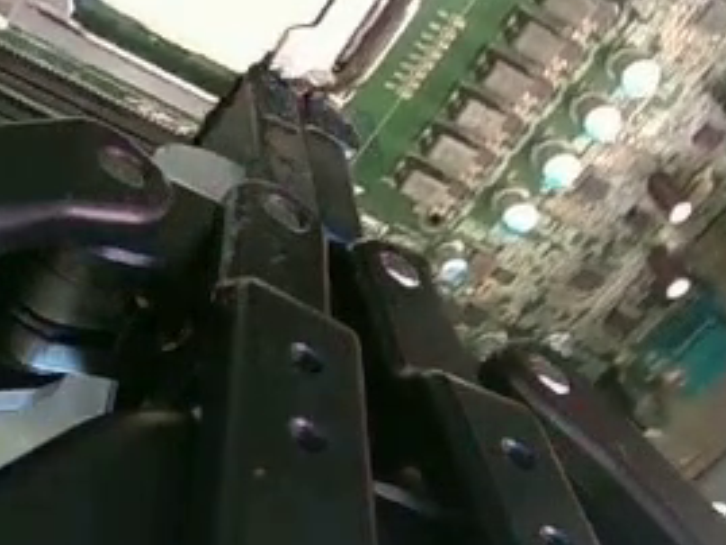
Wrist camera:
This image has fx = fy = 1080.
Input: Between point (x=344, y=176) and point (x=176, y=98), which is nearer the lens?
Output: point (x=344, y=176)
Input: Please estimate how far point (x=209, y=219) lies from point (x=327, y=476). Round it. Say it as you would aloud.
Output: five centimetres
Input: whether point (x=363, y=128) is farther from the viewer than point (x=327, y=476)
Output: yes
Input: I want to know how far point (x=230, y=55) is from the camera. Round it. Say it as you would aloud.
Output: twenty-two centimetres
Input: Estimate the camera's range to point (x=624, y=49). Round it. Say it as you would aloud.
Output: twenty-four centimetres
